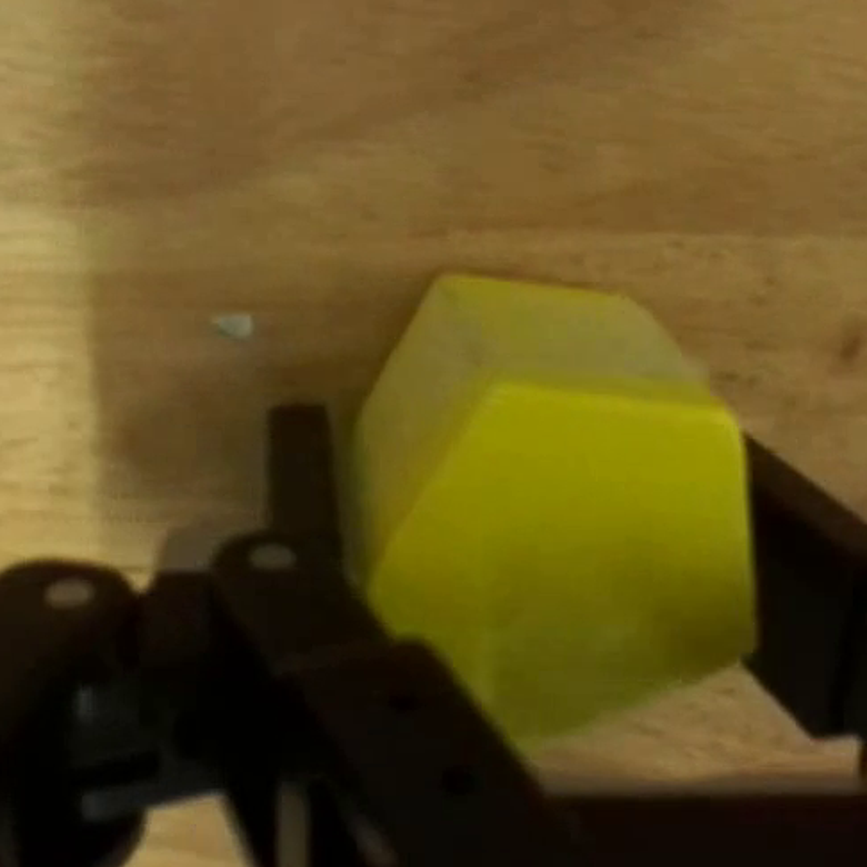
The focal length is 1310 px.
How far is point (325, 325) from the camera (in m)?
0.167
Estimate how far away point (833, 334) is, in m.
0.164
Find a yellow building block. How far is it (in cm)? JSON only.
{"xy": [568, 525], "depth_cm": 13.0}
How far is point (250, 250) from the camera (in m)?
0.164
